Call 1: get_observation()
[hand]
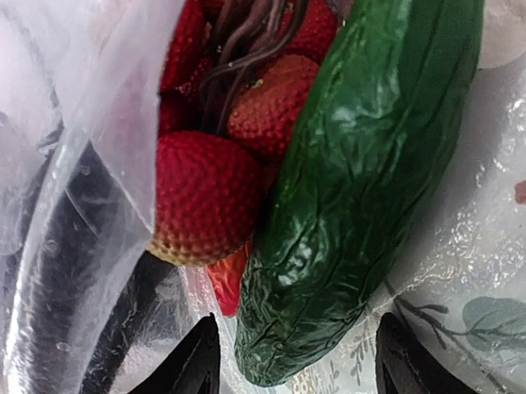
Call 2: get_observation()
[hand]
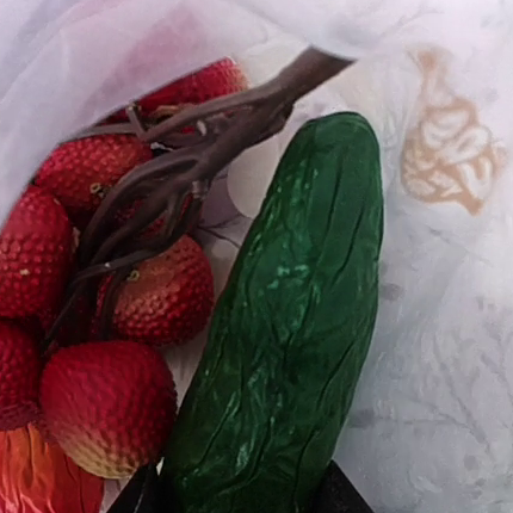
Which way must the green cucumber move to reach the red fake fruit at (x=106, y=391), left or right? Left
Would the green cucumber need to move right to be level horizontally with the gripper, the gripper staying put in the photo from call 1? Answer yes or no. No
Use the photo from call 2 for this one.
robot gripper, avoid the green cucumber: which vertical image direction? Down
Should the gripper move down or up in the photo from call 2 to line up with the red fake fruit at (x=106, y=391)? Up
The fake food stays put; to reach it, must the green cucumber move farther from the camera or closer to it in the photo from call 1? Farther
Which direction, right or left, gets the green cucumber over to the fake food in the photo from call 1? Left
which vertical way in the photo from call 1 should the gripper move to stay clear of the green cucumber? Down
